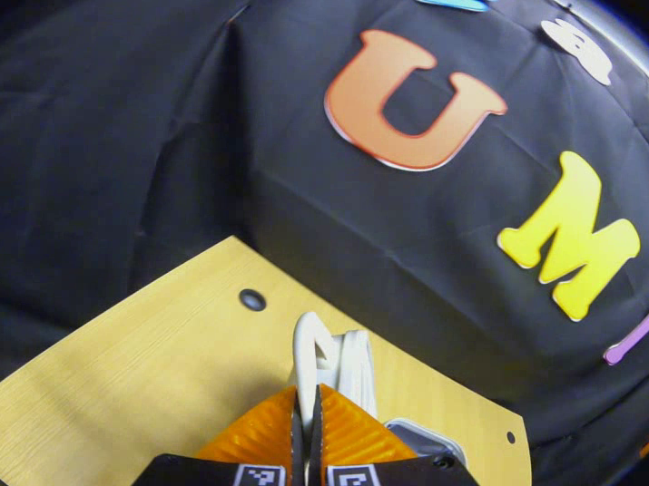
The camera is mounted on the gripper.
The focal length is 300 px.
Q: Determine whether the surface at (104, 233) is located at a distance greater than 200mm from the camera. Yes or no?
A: Yes
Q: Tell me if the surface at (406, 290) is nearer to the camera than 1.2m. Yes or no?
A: Yes
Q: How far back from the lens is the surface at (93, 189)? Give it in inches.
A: 16.2in
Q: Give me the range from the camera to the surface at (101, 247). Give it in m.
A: 0.492m
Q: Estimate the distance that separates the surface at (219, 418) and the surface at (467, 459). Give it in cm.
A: 52.7cm
